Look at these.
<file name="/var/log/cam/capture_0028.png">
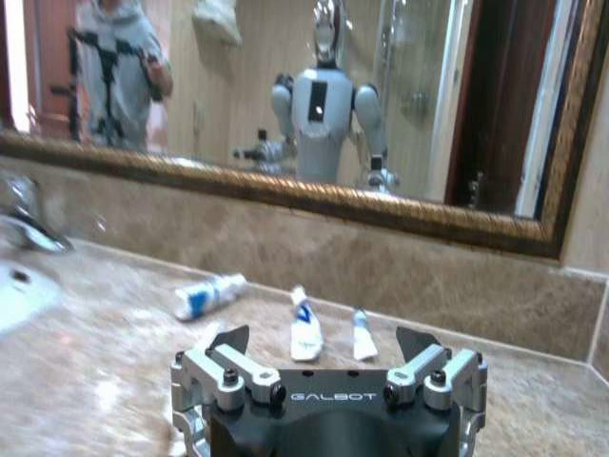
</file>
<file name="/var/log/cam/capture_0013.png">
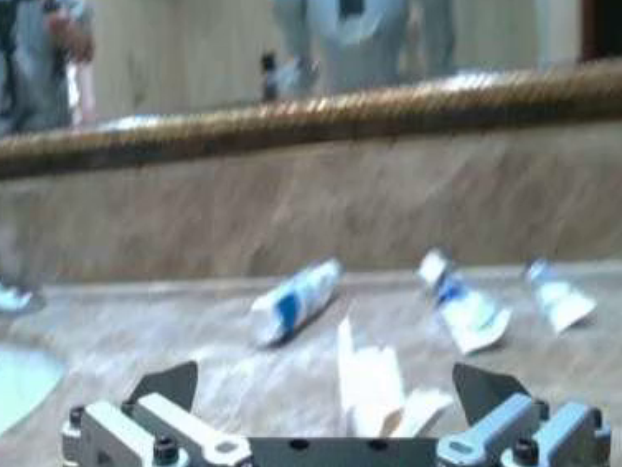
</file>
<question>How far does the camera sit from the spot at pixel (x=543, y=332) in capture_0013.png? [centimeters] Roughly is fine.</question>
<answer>Somewhere near 51 cm.</answer>
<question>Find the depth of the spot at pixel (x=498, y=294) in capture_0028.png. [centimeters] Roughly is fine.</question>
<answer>Close to 57 cm.</answer>
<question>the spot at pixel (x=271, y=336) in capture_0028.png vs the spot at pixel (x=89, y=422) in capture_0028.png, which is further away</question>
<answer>I'd go with the spot at pixel (x=271, y=336) in capture_0028.png.</answer>
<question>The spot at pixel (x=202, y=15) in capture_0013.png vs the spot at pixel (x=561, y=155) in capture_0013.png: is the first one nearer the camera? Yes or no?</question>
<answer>No</answer>
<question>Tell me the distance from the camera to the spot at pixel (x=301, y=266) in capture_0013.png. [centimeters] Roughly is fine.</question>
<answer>Depth: 71 cm.</answer>
